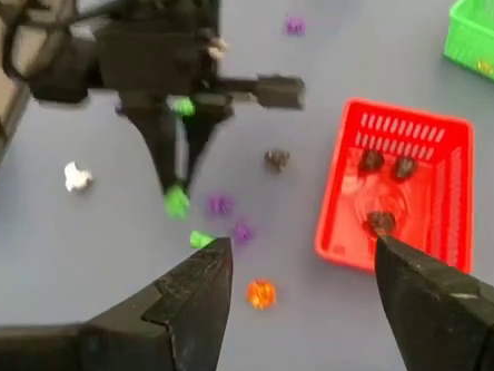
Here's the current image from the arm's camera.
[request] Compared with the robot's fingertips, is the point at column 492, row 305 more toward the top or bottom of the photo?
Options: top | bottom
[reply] bottom
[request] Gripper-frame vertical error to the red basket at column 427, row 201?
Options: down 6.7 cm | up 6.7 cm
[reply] down 6.7 cm
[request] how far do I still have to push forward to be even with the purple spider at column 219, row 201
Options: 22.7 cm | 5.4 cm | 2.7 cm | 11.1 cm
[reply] 22.7 cm
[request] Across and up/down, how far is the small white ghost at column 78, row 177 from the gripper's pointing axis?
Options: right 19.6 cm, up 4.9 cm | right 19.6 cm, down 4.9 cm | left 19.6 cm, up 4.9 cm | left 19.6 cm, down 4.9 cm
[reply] left 19.6 cm, down 4.9 cm
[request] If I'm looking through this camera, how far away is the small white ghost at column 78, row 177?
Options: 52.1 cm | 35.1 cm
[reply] 35.1 cm
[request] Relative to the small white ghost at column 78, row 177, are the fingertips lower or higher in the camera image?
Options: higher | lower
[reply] lower
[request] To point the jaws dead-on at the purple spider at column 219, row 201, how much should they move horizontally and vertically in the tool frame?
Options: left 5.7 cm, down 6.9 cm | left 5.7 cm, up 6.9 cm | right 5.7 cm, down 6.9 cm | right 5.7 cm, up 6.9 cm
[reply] left 5.7 cm, down 6.9 cm
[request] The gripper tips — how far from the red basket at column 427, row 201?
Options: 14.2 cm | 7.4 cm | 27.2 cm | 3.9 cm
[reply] 27.2 cm
